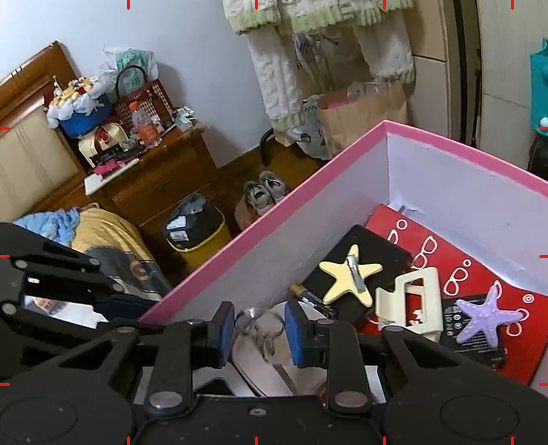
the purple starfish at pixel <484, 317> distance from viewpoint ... 0.181 m
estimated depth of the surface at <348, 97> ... 1.065 m
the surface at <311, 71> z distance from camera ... 1.324 m
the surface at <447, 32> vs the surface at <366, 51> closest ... the surface at <447, 32>
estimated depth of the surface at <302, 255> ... 0.246 m
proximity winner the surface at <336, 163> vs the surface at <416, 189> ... the surface at <336, 163>
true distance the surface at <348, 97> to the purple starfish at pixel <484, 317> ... 1.035 m
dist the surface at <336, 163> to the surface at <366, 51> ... 0.999 m
